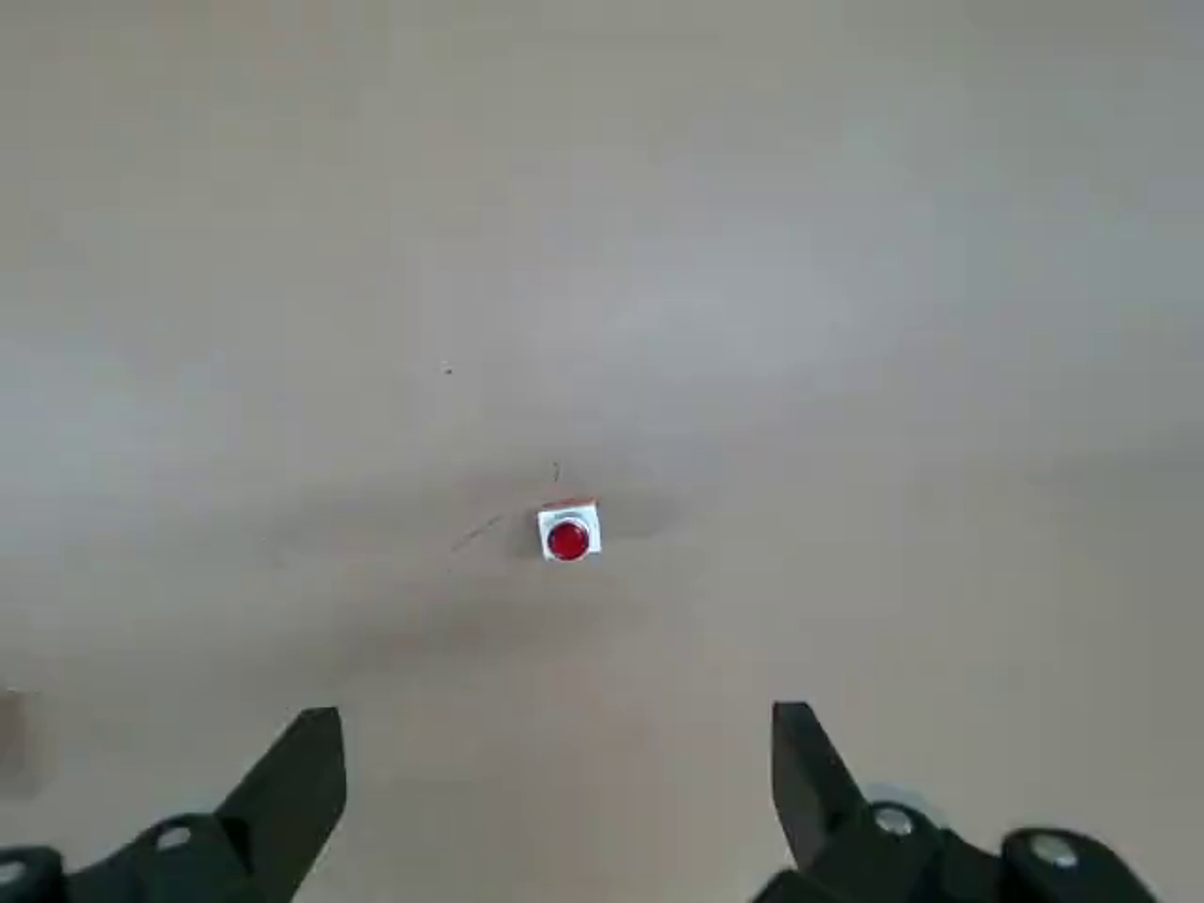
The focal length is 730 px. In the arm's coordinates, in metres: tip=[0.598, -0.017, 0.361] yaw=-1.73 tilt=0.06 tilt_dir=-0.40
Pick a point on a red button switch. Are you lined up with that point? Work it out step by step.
Red button switch: pixel (567, 537)
Where the gripper would land: (586, 513)
Error right in the image ≈ -0.011 m
Error up in the image ≈ -0.010 m
Image right, in the arm's axes = (cos(yaw), sin(yaw)) = (cos(-1.73), sin(-1.73)) = (-0.159, -0.987)
Image up, in the arm's axes = (-sin(yaw), cos(yaw)) = (0.987, -0.159)
Move = error right × image right + error up × image up = -0.011 × (-0.159, -0.987) + (-0.010) × (0.987, -0.159) = (-0.008, 0.012) m
New position = tip + move = (0.598, -0.017) + (-0.008, 0.012) = (0.590, -0.005) m
Length of the move = √((-0.008)² + 0.012²) = 0.014 m
Lined up (within 0.02 m)? 0.014 < 0.02, so yes
